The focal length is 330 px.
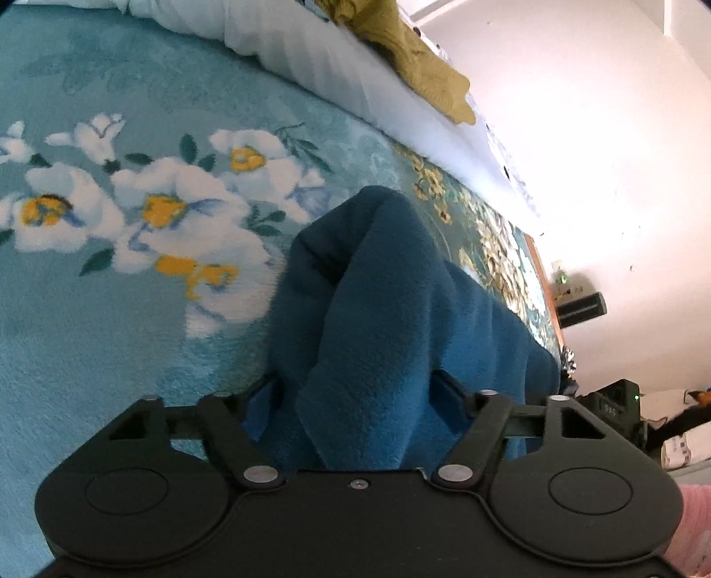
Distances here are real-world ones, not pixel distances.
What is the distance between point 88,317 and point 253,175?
13.6 cm

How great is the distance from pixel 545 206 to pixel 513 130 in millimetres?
642

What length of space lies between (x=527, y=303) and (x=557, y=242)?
1568 millimetres

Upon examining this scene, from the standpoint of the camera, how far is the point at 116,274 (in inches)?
4.62

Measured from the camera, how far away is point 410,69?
35.8cm

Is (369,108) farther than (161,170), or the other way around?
(369,108)

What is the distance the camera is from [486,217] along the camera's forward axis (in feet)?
2.090

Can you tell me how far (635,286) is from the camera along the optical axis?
1579 mm

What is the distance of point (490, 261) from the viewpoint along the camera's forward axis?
0.536 m

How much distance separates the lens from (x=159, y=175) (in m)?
0.145

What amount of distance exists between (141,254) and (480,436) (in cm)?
15.3

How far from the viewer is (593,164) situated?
171.1 cm

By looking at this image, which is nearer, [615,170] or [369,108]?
[369,108]

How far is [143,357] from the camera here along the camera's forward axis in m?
0.118

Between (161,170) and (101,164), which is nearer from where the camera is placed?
(101,164)

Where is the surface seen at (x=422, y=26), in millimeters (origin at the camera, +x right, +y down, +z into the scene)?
(604, -2649, 2421)

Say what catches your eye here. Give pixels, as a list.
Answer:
- blue fleece (382, 311)

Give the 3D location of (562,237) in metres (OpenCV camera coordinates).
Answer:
(1.334, -0.390, 1.881)
